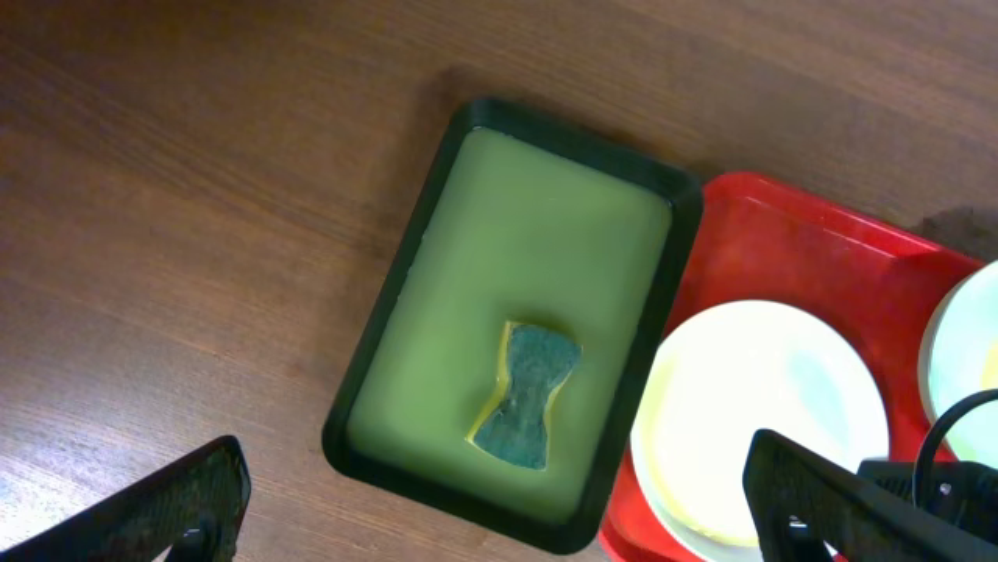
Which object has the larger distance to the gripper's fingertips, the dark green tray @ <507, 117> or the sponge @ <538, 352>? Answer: the dark green tray
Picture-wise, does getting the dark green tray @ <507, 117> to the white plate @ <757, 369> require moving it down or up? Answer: down
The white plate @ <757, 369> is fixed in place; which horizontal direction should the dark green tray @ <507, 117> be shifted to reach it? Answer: right
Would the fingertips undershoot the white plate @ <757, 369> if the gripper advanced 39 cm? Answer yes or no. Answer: no
